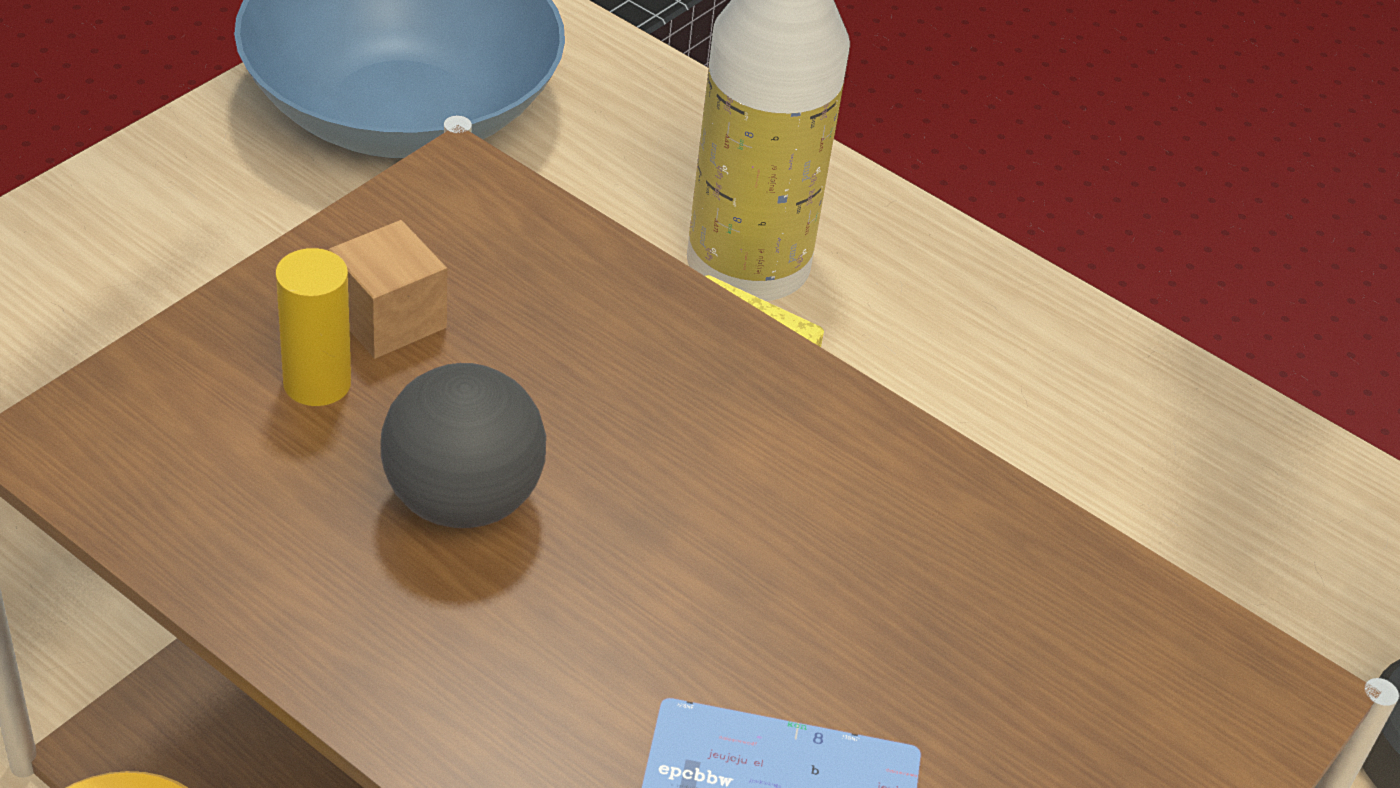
From where this photo was taken, how far away is the ball at x=463, y=445?
1: 424 mm 2: 702 mm
Answer:
2
How far are the cylinder at x=314, y=326 and the bowl at x=399, y=65 from each other?
1: 156 mm 2: 517 mm 3: 284 mm 4: 86 mm
Answer:
2
Range to the block at x=393, y=288?
1: 372 mm 2: 777 mm 3: 1123 mm 4: 538 mm
Answer:
2
Please report the distance between the lens and the bowl at x=399, y=65.
1: 518 mm 2: 799 mm 3: 1235 mm
Answer:
3
what's the real distance the block at x=393, y=288 to the spot at pixel x=825, y=786
1: 121 mm 2: 244 mm
Answer:
2
what depth is the spot at pixel x=302, y=171 at
1: 1167 mm 2: 2488 mm 3: 547 mm
Answer:
1
